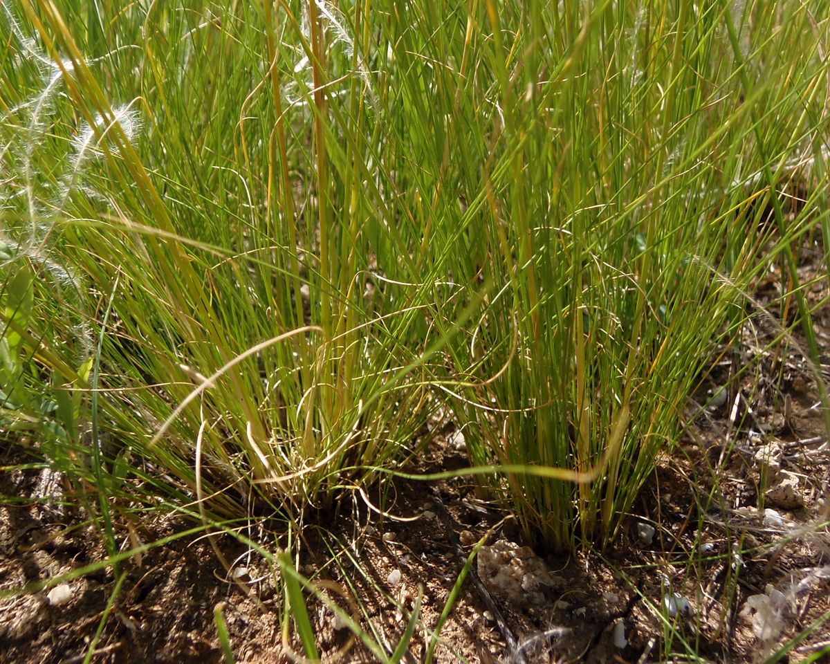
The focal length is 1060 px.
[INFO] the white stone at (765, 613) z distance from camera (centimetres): 37.4
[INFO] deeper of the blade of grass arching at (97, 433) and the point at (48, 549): point at (48, 549)
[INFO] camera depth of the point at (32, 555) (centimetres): 40.2
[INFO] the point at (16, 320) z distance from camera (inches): 13.8
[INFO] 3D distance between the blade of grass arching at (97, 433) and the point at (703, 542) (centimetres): 22.9
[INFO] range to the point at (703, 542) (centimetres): 40.8
